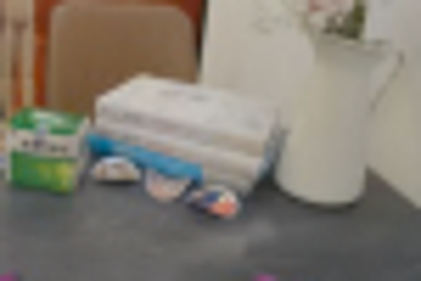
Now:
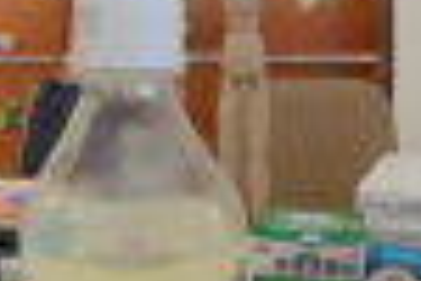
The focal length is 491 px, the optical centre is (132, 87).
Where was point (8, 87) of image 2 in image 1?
out of view
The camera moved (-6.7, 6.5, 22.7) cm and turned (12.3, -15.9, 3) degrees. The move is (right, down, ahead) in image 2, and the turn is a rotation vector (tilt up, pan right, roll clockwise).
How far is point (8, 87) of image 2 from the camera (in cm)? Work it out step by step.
Match in image 1: out of view, so can't triangulate
Depth by eye ≈ 260.6 cm
